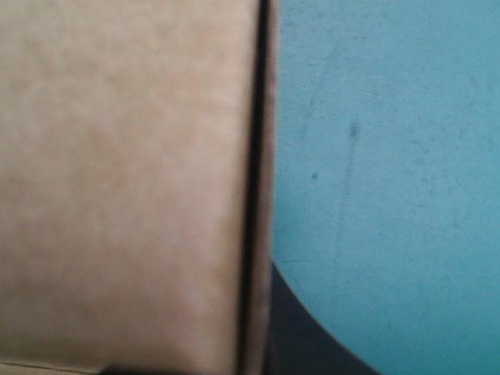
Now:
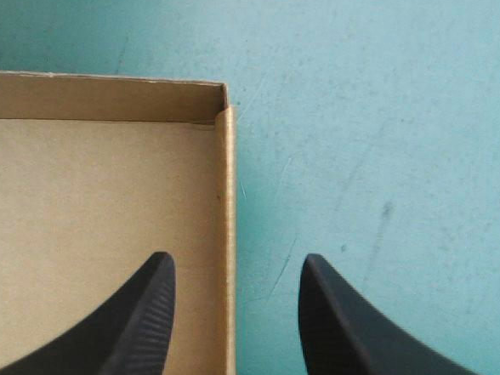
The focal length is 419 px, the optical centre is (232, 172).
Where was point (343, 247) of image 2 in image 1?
[315, 174]
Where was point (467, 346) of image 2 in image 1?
[461, 260]
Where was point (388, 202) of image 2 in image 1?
[353, 123]
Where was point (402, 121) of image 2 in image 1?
[355, 38]
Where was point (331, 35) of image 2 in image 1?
out of view
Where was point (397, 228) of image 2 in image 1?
[367, 147]
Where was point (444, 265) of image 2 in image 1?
[422, 179]
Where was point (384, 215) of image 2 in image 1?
[352, 136]
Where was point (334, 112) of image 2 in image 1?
[285, 40]
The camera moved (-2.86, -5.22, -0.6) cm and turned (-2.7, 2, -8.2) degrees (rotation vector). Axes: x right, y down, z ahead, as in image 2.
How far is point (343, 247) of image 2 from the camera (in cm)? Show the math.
Same point in image 1: (315, 174)
Lens distortion: small
Corrected for the turn = (315, 174) rotated by (2.7, -2, 8.2) degrees = (300, 165)
Parallax in y = 165 - 247 = -82 px
Pixels from centre = 165 - 172 = -7 px
Depth = (focal length * move down - pixels from centre * move ahead) / parallax = (419 * (-5.22) - (-7) * (-0.6)) / (-82) = (-2187.18 - 4.2) / (-82) = -2191.38 / (-82) = 26.7 cm
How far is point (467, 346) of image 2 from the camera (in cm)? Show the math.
Same point in image 1: (461, 260)
Lens distortion: small
Corrected for the turn = (461, 260) rotated by (2.7, -2, 8.2) degrees = (427, 268)
Parallax in y = 268 - 346 = -78 px
Pixels from centre = 268 - 172 = 96 px
Depth = (focal length * move down - pixels from centre * move ahead) / parallax = (419 * (-5.22) - 96 * (-0.6)) / (-78) = (-2187.18 - (-57.6)) / (-78) = -2129.58 / (-78) = 27.3 cm
